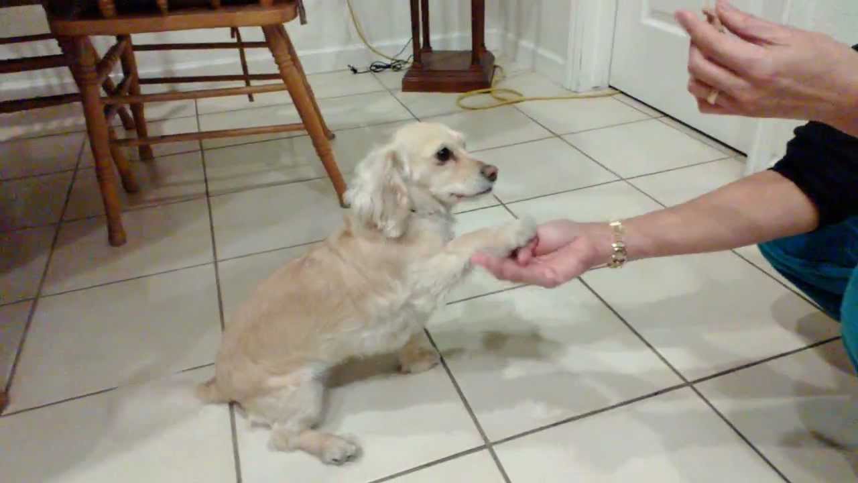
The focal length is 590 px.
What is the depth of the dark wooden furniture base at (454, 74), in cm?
257.2
